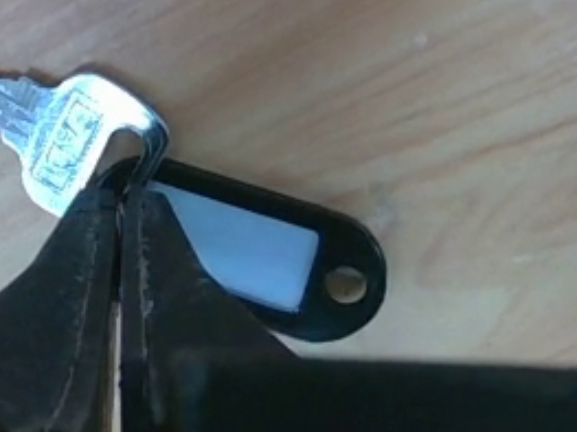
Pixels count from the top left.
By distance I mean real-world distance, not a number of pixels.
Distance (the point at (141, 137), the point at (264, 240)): 25 mm
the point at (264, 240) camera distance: 148 mm
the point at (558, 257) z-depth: 150 mm
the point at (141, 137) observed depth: 145 mm
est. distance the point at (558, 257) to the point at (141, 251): 68 mm
